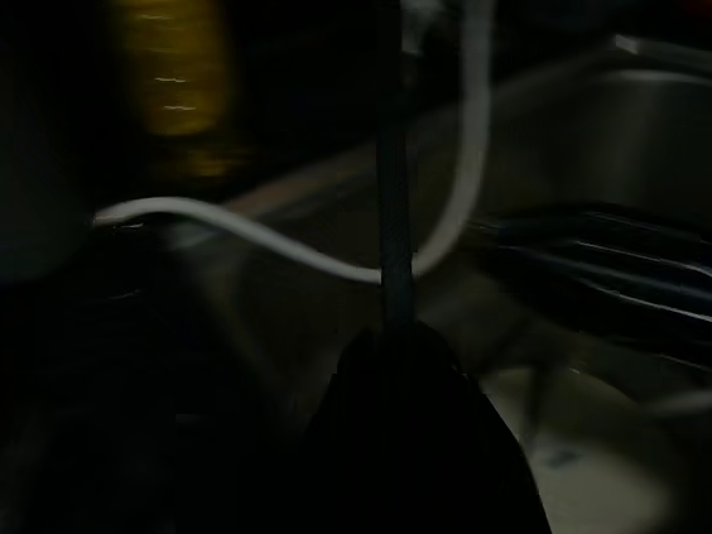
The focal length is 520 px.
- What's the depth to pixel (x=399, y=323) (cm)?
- around 10.0 cm
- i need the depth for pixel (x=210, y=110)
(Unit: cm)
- around 38.8 cm
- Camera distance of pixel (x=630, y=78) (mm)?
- around 536 mm
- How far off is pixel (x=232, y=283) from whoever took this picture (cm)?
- around 35.8 cm
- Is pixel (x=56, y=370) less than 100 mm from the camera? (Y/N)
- N
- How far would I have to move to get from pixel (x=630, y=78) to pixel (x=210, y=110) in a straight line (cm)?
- around 42.5 cm
